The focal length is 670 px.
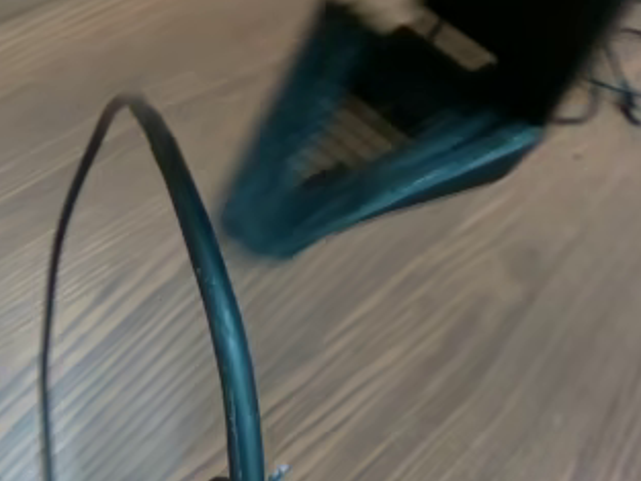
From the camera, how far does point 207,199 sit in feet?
1.559

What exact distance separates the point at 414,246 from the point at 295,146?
0.348 meters

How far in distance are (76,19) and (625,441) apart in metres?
0.530

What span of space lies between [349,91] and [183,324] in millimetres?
273

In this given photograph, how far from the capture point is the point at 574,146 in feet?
2.035

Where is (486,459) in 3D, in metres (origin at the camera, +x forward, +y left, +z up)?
(0.409, -0.100, -0.134)

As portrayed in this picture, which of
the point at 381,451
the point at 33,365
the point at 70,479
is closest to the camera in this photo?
the point at 70,479

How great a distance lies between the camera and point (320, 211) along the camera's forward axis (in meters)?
0.152

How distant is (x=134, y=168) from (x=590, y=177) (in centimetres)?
38.7

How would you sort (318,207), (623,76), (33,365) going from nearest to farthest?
(318,207) < (33,365) < (623,76)

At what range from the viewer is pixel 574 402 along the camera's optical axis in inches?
17.78

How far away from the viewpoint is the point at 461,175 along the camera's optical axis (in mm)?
165

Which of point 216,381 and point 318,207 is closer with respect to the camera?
point 318,207

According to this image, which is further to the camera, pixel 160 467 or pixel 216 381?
pixel 216 381

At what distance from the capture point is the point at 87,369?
1.235 feet

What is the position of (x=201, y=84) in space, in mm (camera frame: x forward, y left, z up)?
(550, 99, 128)

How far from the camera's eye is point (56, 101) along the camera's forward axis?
1.637 feet

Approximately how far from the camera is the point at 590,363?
475mm

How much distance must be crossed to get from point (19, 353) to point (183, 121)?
0.226 m

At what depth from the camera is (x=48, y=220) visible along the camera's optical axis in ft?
1.418

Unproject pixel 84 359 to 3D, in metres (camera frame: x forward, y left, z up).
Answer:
(0.380, 0.140, -0.070)

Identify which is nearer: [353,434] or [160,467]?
[160,467]

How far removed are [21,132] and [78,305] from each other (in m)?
0.156
